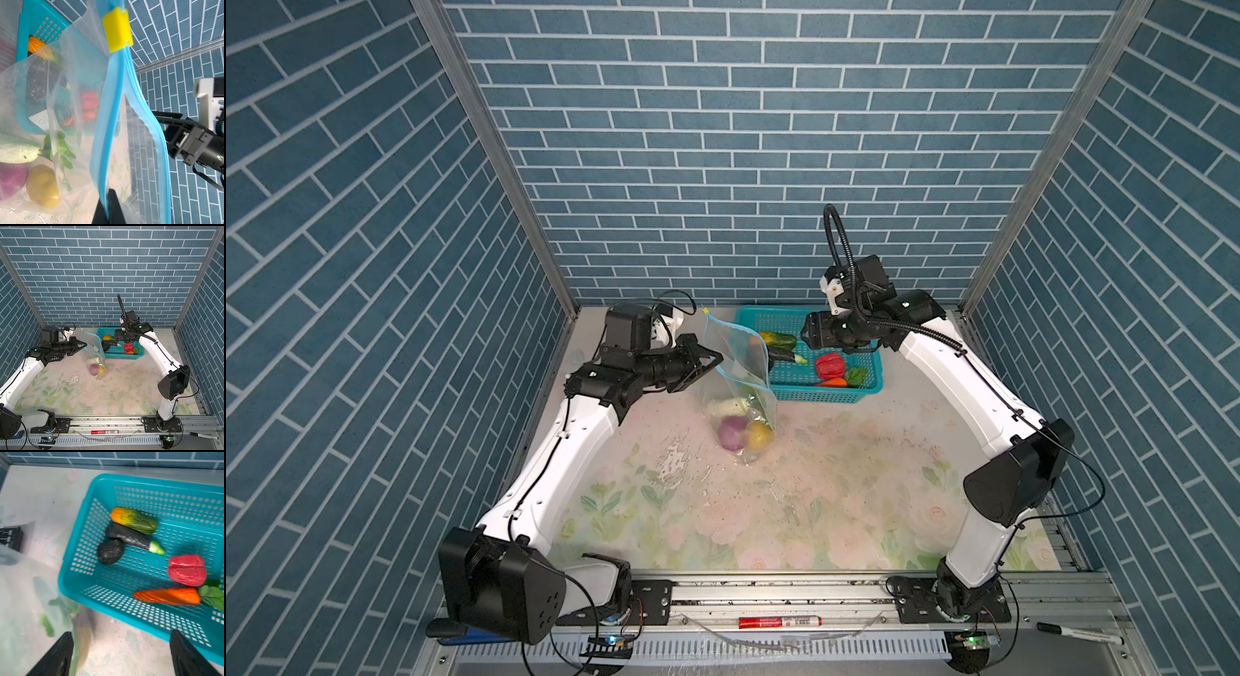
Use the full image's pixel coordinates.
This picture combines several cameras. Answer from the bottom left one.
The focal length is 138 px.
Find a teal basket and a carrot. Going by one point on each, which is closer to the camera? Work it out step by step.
Teal basket: at (153, 628), depth ≈ 23.0 cm
Carrot: at (168, 597), depth ≈ 30.2 cm
Comparison: 23.0 < 30.2
Answer: teal basket
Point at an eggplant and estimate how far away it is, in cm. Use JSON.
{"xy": [132, 538], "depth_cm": 33.9}
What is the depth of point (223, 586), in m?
0.28
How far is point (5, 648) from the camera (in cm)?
41.5
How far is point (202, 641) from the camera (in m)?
0.23
